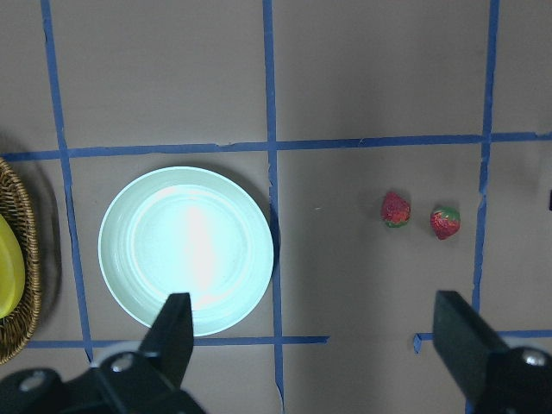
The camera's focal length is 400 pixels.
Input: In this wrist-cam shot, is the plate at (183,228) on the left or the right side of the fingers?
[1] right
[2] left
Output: [2] left
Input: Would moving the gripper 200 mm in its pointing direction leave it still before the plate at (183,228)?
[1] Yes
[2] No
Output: [1] Yes
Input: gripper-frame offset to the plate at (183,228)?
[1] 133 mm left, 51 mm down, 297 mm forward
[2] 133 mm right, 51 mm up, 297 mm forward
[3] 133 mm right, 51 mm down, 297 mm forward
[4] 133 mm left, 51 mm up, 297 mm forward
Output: [1] 133 mm left, 51 mm down, 297 mm forward
